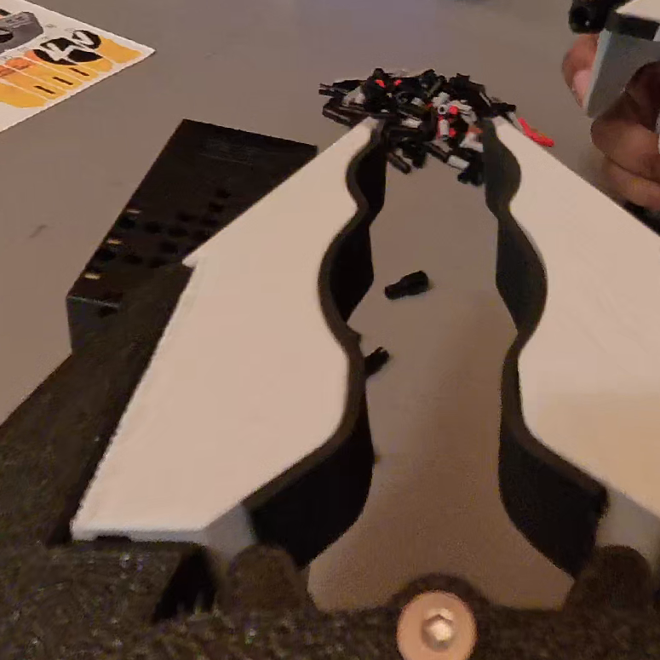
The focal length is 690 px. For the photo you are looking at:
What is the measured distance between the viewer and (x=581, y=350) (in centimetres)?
8.0

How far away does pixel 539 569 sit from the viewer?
0.20 m

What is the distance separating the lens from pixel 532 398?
0.248 feet

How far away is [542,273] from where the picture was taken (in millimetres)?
91

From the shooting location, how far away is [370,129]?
123 millimetres

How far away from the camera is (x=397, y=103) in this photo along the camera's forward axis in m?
0.35

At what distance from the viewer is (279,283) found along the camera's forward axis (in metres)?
0.09

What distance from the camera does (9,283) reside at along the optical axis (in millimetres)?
248

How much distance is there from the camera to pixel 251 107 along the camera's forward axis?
34.1 centimetres
